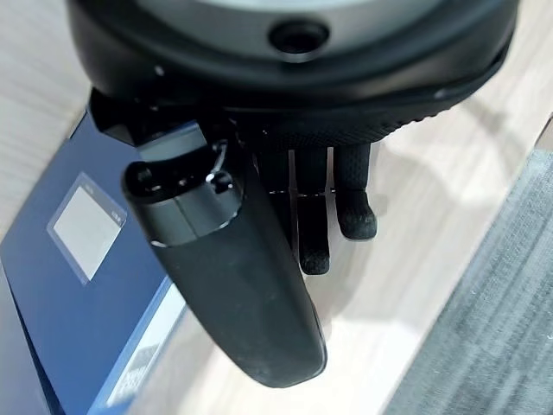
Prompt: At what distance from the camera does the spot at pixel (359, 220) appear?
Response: ~0.127 metres

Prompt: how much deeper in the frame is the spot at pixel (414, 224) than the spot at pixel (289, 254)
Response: ~0.054 metres

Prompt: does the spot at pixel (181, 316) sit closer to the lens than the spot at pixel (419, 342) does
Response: No

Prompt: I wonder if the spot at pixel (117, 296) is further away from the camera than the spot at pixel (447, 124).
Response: Yes

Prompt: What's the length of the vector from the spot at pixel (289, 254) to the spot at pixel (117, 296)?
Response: ~0.138 metres

